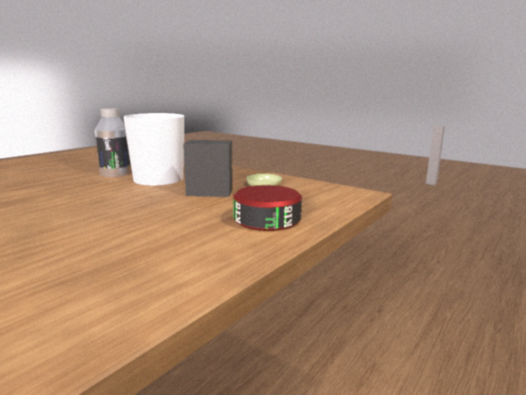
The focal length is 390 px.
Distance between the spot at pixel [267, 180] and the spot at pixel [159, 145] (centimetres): 19cm
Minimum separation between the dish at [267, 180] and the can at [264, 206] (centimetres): 10cm
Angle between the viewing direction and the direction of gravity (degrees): 73°
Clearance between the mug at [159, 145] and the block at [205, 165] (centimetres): 5cm
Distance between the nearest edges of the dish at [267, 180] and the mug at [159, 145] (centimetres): 12cm
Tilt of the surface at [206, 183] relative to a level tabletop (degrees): 90°
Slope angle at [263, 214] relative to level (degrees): 90°
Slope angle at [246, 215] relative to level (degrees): 90°
